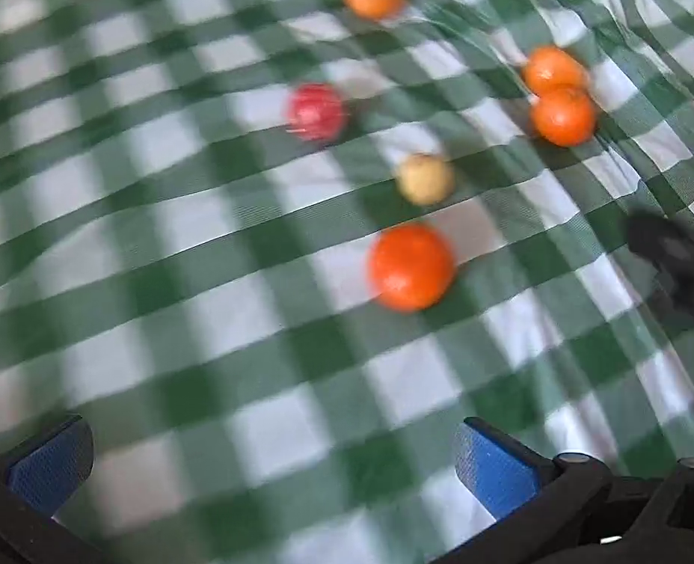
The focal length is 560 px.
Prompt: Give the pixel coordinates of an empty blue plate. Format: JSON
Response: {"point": null}

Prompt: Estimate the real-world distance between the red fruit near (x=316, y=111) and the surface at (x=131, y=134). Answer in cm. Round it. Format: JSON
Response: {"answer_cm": 10}

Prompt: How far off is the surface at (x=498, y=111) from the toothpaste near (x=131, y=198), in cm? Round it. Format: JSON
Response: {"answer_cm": null}

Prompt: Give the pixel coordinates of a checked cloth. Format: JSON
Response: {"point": [69, 86]}

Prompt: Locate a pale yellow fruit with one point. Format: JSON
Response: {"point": [425, 177]}

